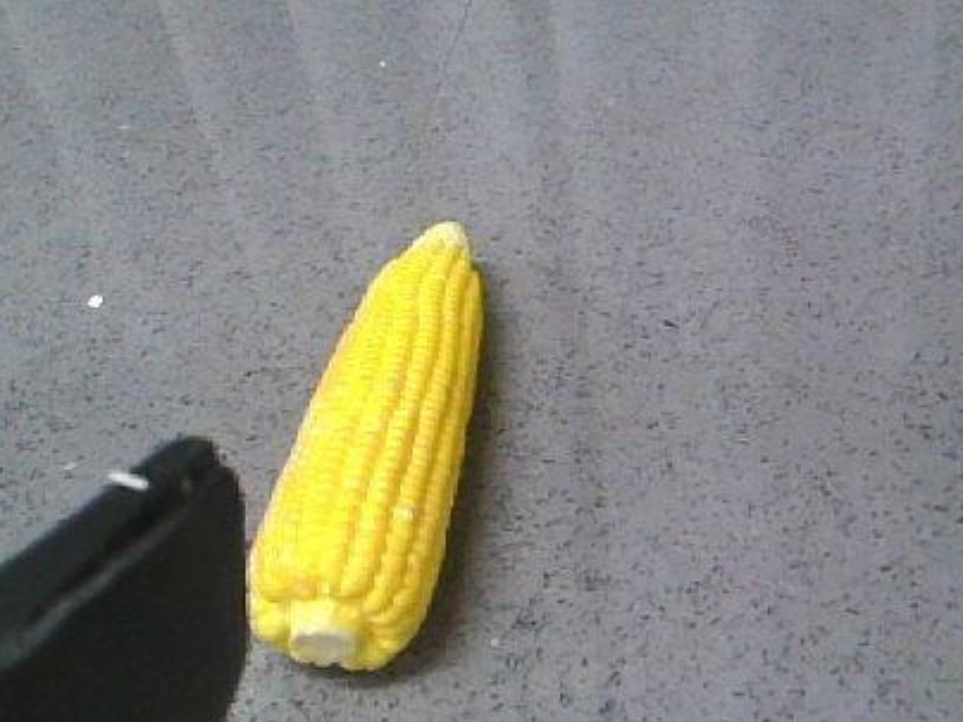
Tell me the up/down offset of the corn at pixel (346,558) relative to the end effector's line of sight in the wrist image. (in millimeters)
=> Down by 124 mm
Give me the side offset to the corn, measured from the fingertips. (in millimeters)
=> Left by 69 mm
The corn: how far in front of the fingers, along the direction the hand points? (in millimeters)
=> About 153 mm
